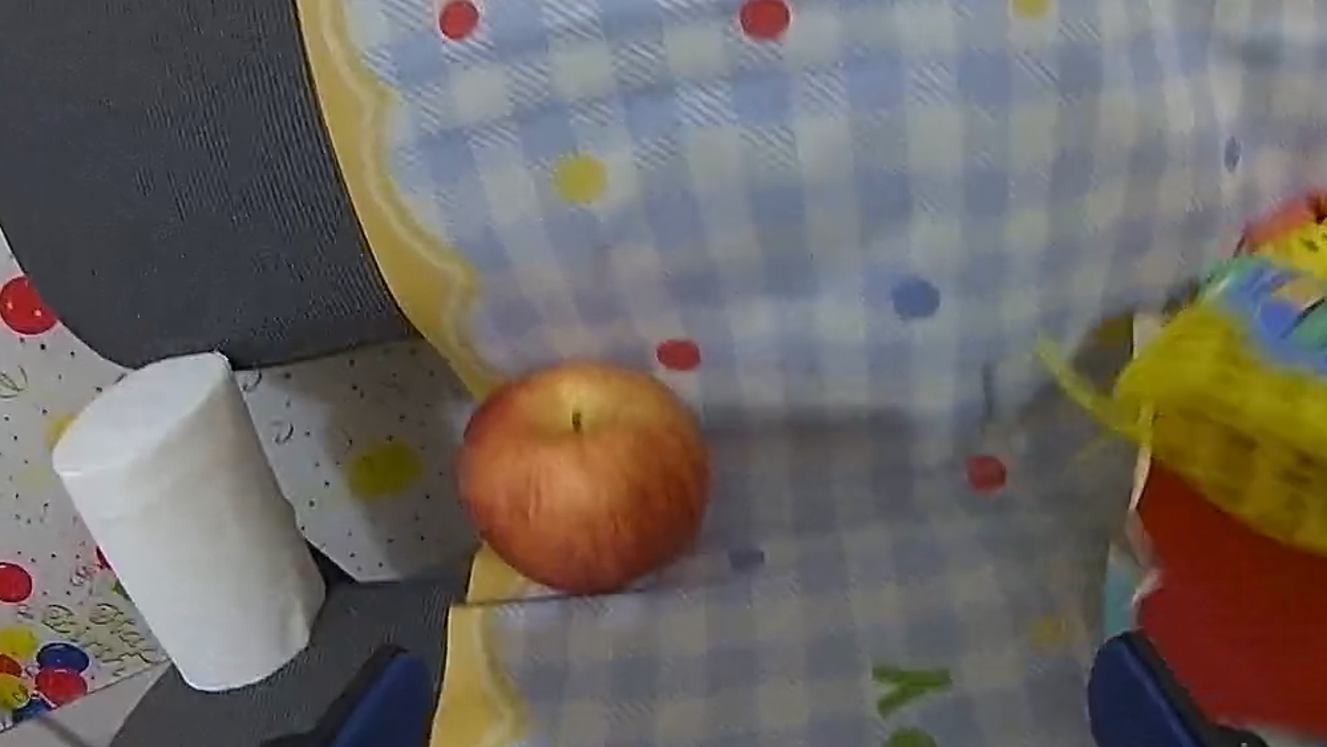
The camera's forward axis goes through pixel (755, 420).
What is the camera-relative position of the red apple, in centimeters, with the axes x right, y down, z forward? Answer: (-5.4, 1.1, 24.4)
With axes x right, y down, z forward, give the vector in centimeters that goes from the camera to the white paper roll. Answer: (-18.4, 1.5, 20.7)
